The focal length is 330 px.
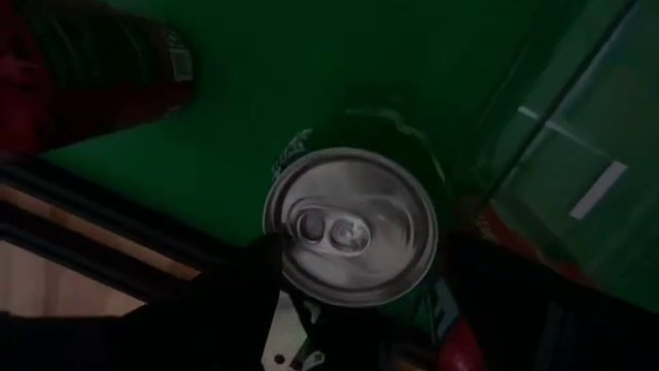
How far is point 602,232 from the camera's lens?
223mm

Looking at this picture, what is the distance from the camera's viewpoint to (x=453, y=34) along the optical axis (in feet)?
0.631

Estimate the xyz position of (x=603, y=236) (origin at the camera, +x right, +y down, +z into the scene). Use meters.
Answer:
(0.185, 0.033, 0.225)

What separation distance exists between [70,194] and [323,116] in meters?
0.200

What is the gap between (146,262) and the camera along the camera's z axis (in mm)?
270

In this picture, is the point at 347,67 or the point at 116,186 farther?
the point at 116,186

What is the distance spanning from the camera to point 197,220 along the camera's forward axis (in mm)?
258

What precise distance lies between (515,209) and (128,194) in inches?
11.21

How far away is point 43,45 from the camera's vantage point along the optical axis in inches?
4.62

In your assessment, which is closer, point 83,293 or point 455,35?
point 455,35

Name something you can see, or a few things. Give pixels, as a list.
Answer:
- green soda can (350, 227)

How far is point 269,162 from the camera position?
9.24 inches

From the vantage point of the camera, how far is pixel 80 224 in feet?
0.865

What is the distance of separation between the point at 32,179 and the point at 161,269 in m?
0.113

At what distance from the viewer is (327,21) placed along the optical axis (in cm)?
19.8

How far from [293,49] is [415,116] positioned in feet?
0.284

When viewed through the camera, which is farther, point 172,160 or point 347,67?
point 172,160

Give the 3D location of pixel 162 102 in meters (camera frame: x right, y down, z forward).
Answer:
(-0.094, -0.048, 0.184)
